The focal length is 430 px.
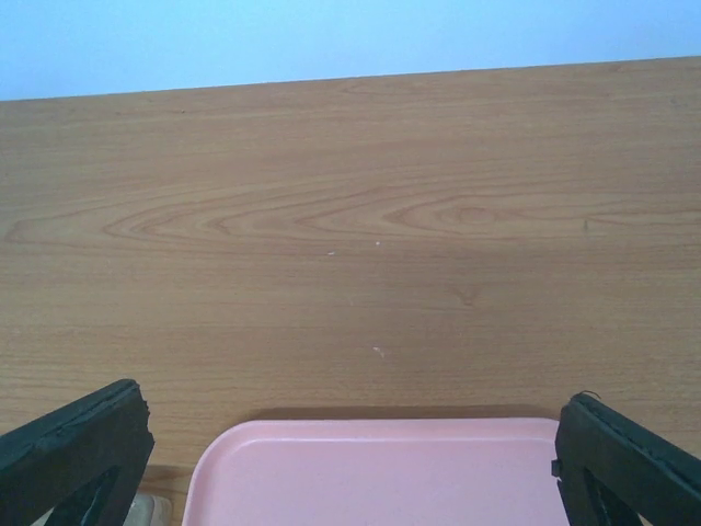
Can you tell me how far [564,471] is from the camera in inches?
3.47

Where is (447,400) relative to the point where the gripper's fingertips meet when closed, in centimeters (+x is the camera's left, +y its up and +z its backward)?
(-5.6, -4.7, -15.6)

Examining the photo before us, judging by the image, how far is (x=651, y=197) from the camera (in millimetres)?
318

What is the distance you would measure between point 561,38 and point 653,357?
0.306 metres

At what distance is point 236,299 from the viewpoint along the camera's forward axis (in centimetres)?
30.6

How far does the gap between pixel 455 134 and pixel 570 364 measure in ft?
0.717

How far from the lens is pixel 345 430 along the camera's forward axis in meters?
0.243

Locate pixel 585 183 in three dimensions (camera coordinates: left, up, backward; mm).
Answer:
(-183, 61, -333)

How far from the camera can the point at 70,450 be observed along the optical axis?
0.225 feet

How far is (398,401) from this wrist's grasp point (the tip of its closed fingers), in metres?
0.168

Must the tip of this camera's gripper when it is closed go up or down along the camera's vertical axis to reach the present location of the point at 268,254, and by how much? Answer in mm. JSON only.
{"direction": "up", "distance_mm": 40}

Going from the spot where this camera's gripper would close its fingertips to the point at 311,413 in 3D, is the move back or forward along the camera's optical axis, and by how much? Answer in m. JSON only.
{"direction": "forward", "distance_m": 0.160}

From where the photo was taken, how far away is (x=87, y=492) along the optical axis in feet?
0.259

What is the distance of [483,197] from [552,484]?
0.661 feet

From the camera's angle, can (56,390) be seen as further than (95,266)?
No

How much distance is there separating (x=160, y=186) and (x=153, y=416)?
21.0cm

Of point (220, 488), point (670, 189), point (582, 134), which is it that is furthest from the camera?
point (582, 134)

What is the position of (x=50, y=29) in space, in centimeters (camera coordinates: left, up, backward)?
(30.6, 23.8, -43.3)

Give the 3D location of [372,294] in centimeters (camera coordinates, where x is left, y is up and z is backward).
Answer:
(-1.5, -2.2, -29.7)

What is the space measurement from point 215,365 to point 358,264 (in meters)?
0.119

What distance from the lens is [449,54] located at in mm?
422

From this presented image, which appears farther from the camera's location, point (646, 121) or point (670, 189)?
point (646, 121)

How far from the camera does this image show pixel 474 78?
42.5 centimetres

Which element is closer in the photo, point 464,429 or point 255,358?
point 464,429

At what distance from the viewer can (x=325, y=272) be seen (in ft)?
1.023

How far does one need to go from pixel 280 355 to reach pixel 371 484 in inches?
3.76

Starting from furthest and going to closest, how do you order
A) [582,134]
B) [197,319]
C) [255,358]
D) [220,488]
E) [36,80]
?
1. [36,80]
2. [582,134]
3. [197,319]
4. [255,358]
5. [220,488]
